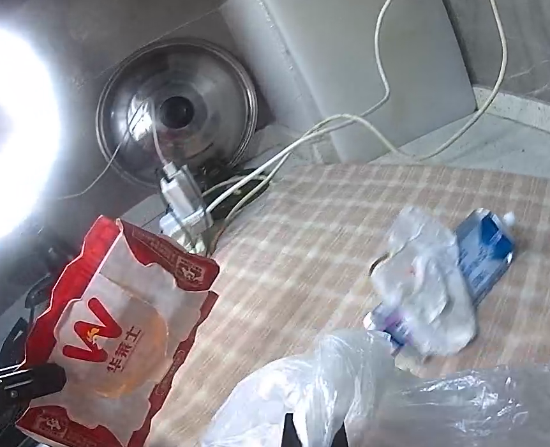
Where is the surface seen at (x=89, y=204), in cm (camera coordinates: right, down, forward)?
(-38.0, -5.6, 75.3)

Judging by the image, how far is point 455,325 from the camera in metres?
0.273

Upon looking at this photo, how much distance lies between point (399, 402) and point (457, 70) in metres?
0.618

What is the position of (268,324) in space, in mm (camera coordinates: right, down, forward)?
(-7, 99, 378)

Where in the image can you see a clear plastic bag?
[463, 427]

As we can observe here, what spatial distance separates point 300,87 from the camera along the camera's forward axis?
1.851 ft

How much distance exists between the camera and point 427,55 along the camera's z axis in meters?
0.558

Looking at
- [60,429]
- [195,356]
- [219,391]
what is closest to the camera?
[60,429]

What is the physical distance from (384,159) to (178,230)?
0.316 meters

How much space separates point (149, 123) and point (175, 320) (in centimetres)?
52.8

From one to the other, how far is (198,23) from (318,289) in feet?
1.917

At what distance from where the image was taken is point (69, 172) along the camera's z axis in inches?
27.74

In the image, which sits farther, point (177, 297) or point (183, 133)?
point (183, 133)

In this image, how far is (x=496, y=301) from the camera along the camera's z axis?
0.929 feet

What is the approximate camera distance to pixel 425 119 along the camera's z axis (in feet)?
1.945

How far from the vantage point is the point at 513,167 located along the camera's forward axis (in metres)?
0.440

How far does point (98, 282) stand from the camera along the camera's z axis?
0.232 m

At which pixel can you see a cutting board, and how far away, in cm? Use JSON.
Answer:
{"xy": [367, 44], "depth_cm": 53.0}

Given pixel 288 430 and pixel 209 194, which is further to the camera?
pixel 209 194
